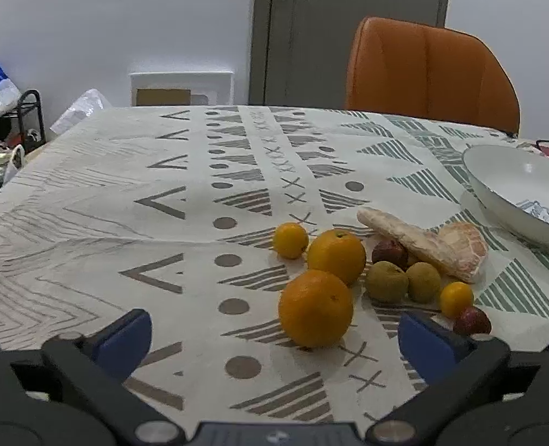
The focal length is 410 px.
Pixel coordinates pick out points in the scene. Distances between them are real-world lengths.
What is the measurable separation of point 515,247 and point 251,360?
0.838 feet

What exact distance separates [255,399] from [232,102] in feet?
5.489

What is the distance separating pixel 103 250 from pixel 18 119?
1.611m

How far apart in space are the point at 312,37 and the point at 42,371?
1.773 metres

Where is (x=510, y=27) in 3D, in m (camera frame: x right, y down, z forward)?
(0.862, -0.710, 1.167)

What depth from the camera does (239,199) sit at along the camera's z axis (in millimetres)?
338

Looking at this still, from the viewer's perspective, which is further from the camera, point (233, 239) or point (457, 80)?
point (457, 80)

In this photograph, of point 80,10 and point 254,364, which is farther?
point 80,10

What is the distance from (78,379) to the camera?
72mm

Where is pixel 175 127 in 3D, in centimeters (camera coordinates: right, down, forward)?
(-12.7, -12.1, 49.6)

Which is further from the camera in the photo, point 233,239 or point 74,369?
point 233,239

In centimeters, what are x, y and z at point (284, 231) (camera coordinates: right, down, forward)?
(0.7, 0.6, 27.9)

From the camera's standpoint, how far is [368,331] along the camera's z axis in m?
0.228

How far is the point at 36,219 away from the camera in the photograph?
0.293m

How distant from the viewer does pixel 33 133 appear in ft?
5.368

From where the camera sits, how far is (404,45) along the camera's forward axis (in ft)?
2.657

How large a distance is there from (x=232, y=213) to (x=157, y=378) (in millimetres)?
166

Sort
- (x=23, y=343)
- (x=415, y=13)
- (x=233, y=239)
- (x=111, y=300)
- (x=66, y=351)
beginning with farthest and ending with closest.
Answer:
(x=415, y=13) > (x=233, y=239) > (x=111, y=300) > (x=23, y=343) > (x=66, y=351)

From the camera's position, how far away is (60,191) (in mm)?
331

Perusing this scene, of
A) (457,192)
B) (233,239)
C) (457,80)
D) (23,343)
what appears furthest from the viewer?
(457,80)

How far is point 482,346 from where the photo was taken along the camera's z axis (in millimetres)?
88

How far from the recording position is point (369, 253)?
0.967 ft

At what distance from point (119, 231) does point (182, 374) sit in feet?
0.460
